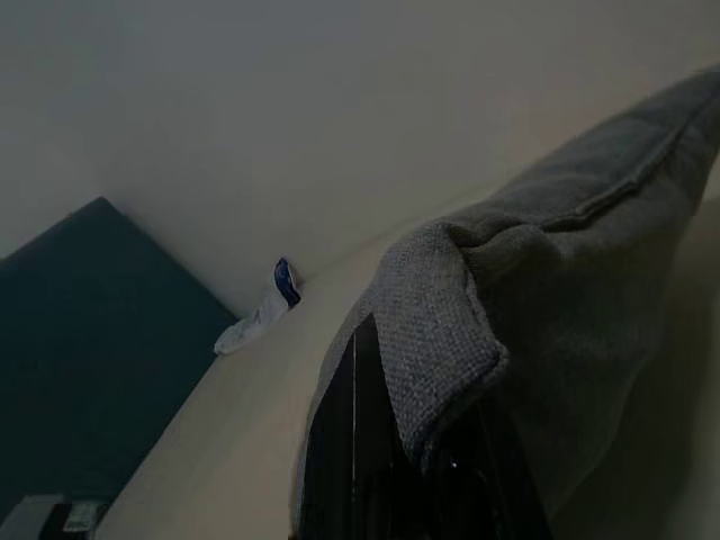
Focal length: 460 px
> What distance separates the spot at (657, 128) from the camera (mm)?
Approximately 230 millimetres
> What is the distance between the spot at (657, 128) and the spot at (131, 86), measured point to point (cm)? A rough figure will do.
Approximately 95 centimetres
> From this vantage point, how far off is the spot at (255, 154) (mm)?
Approximately 898 millimetres
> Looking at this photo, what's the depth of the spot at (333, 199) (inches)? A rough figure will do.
Approximately 35 inches
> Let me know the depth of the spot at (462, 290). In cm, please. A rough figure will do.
Approximately 8 centimetres
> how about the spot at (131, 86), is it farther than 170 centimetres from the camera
No
